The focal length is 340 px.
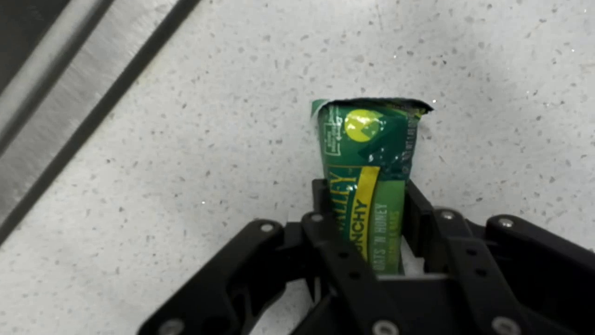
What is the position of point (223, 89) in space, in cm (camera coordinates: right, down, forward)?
(-3.8, -3.7, 17.0)

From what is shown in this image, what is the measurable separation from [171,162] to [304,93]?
0.079 meters

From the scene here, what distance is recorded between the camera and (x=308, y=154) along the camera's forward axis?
0.173 metres

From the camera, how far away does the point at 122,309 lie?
0.200 meters

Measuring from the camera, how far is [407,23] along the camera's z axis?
0.158 metres

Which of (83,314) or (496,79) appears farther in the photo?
(83,314)

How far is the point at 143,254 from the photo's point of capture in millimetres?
191

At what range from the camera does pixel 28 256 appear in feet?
0.647

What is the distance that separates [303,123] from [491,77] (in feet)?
0.299

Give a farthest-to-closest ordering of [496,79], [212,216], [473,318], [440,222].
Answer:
[212,216] → [496,79] → [440,222] → [473,318]

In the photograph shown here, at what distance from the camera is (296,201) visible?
0.179 metres

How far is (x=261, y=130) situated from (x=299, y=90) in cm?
2.8

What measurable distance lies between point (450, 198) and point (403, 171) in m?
0.043

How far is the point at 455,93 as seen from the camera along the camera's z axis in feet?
0.532

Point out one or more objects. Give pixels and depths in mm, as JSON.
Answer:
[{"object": "chocolate bar", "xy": [367, 140], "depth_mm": 142}]

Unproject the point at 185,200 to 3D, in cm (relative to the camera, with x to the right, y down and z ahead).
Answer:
(-6.2, 2.0, 18.3)

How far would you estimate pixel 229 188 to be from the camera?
18.0 centimetres
